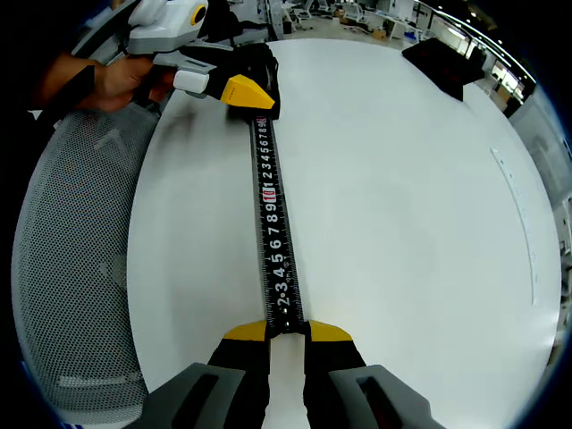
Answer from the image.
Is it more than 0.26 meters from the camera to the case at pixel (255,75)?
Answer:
No.
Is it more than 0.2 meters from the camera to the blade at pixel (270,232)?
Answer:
No.
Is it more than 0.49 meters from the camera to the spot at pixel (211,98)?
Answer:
No.
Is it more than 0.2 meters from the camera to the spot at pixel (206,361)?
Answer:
No.
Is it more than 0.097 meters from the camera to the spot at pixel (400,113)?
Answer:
Yes.
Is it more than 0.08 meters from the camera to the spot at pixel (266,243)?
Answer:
Yes.
